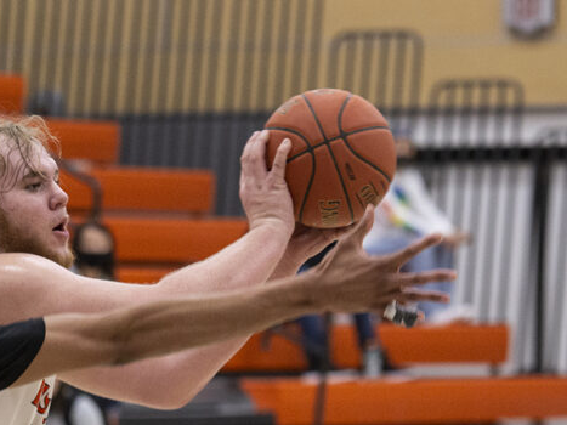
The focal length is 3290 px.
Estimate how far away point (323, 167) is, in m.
6.436
